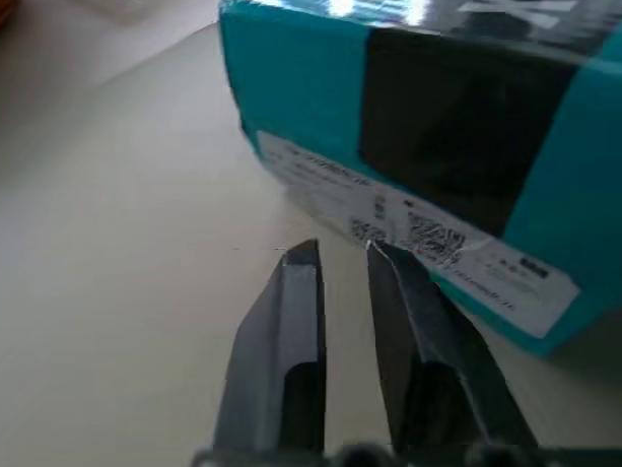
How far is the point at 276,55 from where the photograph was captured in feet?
0.364

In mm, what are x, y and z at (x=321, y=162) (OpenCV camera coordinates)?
(3, -23, 130)

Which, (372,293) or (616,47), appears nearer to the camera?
(616,47)

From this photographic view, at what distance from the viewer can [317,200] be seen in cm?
15.1

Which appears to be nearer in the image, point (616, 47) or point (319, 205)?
point (616, 47)

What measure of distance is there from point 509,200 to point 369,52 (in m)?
0.046

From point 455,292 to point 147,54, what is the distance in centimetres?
25.2

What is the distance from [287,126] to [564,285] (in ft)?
0.292

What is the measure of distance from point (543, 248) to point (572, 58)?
4.2 centimetres

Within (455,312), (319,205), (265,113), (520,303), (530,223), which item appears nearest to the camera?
(455,312)

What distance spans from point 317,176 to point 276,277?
0.222 ft

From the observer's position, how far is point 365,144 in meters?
0.111

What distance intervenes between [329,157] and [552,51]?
6.6 cm

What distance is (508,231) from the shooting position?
96mm

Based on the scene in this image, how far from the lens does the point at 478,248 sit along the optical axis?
106 millimetres

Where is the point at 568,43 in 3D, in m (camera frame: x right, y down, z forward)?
(0.047, -0.035, 0.073)

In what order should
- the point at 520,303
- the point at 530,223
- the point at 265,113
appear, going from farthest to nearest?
the point at 265,113 > the point at 520,303 > the point at 530,223

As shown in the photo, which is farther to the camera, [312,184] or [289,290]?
[312,184]

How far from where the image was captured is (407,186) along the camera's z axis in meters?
0.110

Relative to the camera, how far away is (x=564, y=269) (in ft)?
0.305

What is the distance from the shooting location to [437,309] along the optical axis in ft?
0.226

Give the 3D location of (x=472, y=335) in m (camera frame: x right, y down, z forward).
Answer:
(0.026, 0.017, 0.065)

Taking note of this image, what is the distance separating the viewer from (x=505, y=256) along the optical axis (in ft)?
0.334
